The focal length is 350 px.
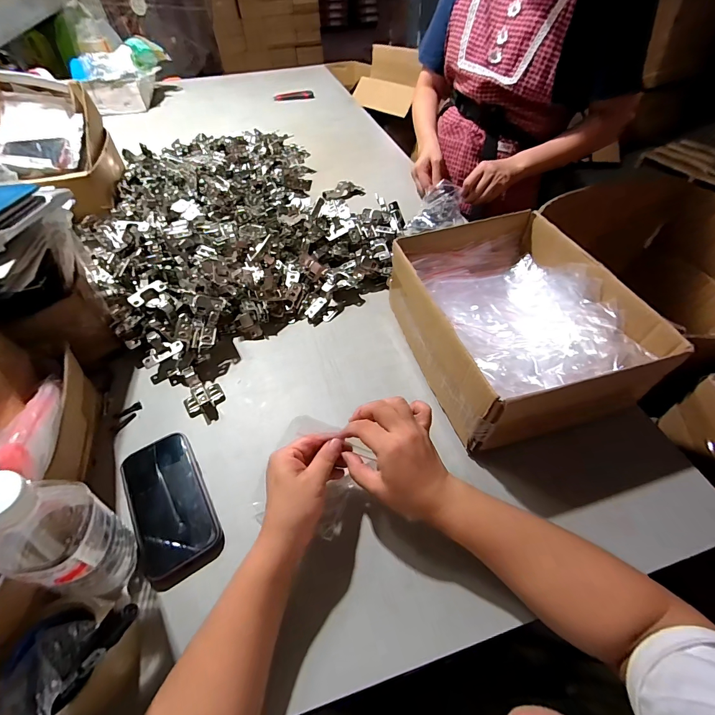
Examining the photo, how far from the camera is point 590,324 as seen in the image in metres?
0.482

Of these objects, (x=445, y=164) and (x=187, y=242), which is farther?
(x=445, y=164)

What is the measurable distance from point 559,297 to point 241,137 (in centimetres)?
97.8

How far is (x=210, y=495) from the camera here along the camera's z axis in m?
0.434

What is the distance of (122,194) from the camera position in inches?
33.41

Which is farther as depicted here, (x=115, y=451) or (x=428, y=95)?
(x=428, y=95)

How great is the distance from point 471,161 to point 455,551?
85.7cm

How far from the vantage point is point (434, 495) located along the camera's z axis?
0.338 meters

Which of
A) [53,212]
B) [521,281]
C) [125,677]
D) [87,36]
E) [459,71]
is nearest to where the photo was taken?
[125,677]

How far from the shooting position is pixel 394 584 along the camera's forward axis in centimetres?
37.3

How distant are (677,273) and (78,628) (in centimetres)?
137.2

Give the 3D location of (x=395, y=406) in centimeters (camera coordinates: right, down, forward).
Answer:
(4.0, 5.3, 37.2)

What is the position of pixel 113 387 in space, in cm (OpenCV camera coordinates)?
(-37.2, 4.5, 53.4)

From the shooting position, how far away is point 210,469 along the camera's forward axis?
0.455 meters

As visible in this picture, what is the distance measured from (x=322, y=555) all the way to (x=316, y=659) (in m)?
0.088

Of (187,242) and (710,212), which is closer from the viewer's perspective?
(187,242)

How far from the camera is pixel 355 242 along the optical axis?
0.689m

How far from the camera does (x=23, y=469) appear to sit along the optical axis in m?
0.297

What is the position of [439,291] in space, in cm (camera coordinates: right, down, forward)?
(13.1, -10.6, 55.8)

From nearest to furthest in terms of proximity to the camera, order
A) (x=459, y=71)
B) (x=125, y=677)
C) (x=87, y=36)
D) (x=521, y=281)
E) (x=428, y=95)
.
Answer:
1. (x=125, y=677)
2. (x=521, y=281)
3. (x=459, y=71)
4. (x=428, y=95)
5. (x=87, y=36)

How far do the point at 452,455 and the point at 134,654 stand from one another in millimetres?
395

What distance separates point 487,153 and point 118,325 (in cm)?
88.7

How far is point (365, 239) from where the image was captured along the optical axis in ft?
2.266
